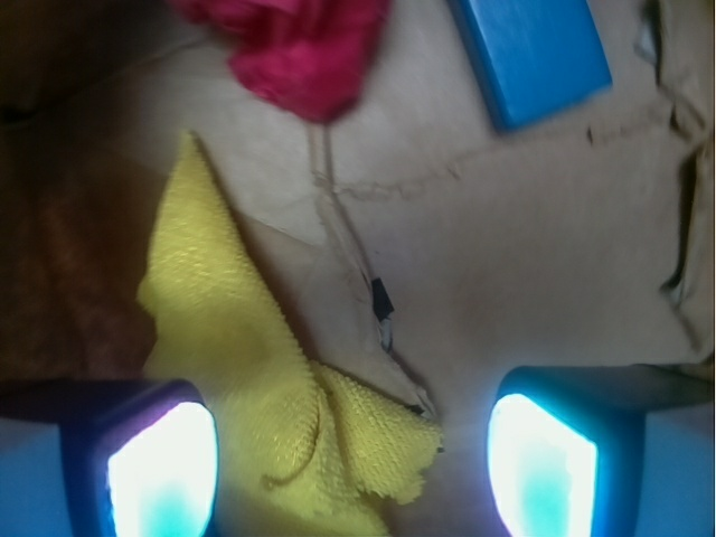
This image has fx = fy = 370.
<question>Estimate the distance between the camera and the point at 534,58. Measure in centimetres.</question>
<answer>9.0</answer>
<question>How far is the yellow cloth at 241,369 from where the picture was taken (centimetres)?</question>
<answer>10.7</answer>
<question>The blue block closer than 20 cm to the lens? (Y/N)</question>
<answer>Y</answer>
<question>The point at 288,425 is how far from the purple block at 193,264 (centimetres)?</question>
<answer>no purple block in this image</answer>
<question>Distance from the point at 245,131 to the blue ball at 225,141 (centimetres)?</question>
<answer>no blue ball in view</answer>
<question>At which pixel can you see the red cloth ball, and how far away, in centimetres?</question>
<answer>297,50, 7.8 cm</answer>
